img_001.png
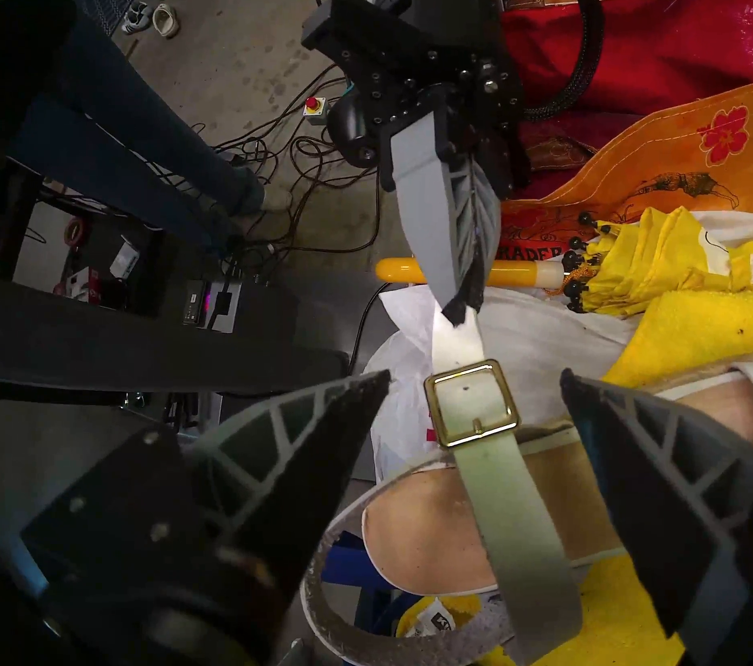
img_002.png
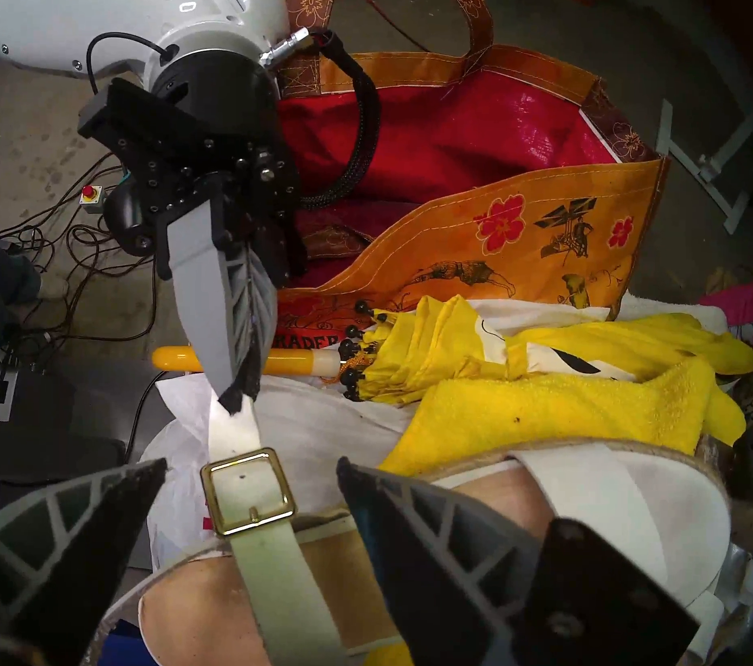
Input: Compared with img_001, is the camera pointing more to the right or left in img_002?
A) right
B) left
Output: A
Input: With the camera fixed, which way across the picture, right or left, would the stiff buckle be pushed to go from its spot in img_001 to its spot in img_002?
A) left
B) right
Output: A
